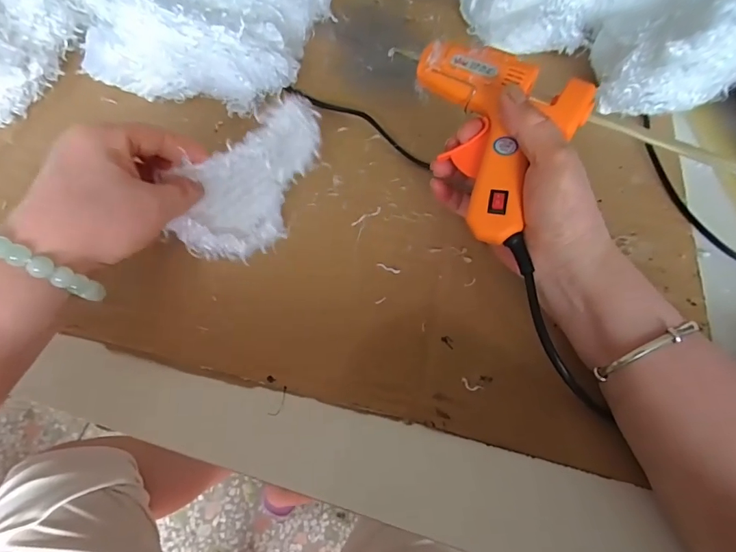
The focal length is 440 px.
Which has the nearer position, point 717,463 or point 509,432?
point 717,463

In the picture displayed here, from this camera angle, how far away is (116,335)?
0.28 metres

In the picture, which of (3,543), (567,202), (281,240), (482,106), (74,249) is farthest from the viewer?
(3,543)

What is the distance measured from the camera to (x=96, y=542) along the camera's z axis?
419mm

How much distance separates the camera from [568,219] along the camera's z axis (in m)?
0.25

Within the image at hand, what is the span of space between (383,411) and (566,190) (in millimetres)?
166

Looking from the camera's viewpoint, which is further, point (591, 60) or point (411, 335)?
point (591, 60)

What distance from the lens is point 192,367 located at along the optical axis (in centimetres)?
26.8

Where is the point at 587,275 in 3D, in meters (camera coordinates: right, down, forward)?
(0.127, 0.000, 0.256)

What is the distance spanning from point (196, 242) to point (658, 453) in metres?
0.30

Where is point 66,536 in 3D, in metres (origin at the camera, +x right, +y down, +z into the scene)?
(-0.288, 0.249, 0.411)

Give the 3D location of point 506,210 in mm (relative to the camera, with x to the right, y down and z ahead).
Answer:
(86, -40, 272)

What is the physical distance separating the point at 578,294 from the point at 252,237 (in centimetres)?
21.3

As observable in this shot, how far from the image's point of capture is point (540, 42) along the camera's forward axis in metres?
0.44

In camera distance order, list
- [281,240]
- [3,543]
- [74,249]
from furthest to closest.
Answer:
[3,543] → [281,240] → [74,249]

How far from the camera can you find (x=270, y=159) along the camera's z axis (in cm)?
30.6

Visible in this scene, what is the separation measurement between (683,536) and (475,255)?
0.20 m

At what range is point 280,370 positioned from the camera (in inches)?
10.62

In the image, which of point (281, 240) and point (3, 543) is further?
point (3, 543)

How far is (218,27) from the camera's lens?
34.8cm

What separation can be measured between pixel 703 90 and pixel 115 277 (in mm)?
486

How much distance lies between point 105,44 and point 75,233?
22.7 centimetres

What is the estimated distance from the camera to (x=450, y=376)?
27.7cm
